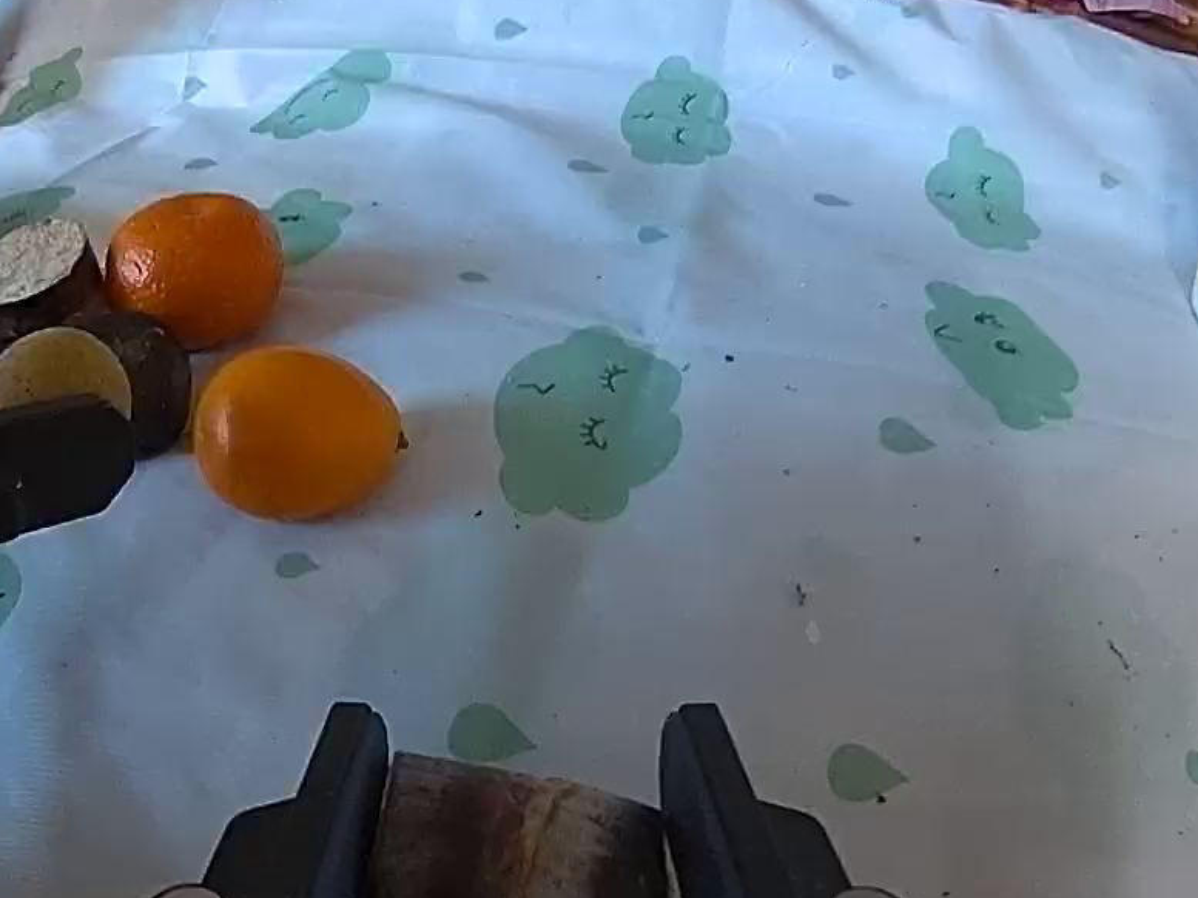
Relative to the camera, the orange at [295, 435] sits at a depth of 17.6 centimeters.
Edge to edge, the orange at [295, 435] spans 4.1 centimeters.
